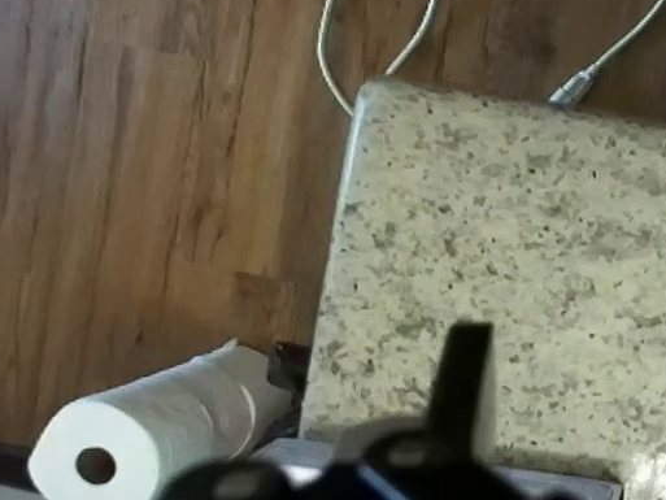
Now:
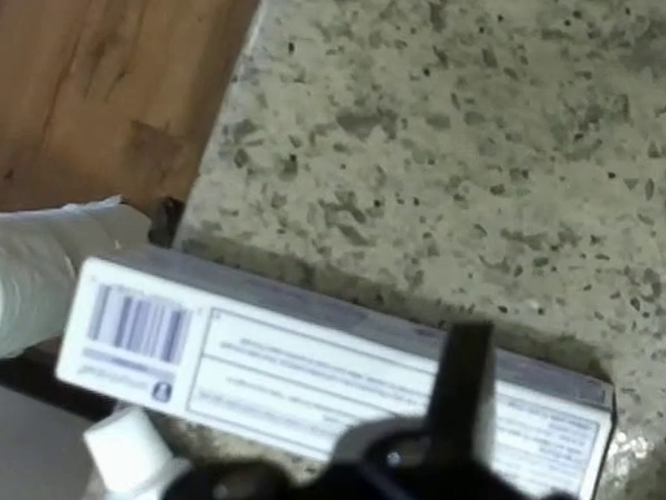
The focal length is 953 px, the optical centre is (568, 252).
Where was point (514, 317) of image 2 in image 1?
[542, 447]
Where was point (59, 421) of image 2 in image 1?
out of view
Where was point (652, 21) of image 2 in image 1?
[599, 224]
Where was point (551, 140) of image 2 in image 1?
[545, 318]
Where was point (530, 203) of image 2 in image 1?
[538, 364]
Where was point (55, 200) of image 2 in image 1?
[183, 355]
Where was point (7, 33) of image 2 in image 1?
[119, 217]
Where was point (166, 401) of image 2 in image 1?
out of view
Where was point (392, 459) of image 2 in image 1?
on the gripper
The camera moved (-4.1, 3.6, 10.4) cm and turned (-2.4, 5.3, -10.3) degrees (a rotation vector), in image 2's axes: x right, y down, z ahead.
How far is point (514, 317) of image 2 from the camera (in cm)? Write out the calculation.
Same point in image 1: (542, 447)
Lens distortion: small
Without the rotation = (542, 447) rotated by (2.4, -5.3, 10.3) degrees = (423, 392)
Disparity in x = 423 - 514 = -91 px
Pixels from centre = 423 - 568 = -145 px
Depth = (focal length * move right - pixels from centre * move ahead) / disparity = (953 * (-4.1) - (-145) * 10.4) / (-91) = (-3907.3 - (-1508)) / (-91) = -2399.3 / (-91) = 26.4 cm
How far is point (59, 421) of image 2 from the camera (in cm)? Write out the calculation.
Same point in image 1: out of view, so can't triangulate
Depth ≈ 100.2 cm
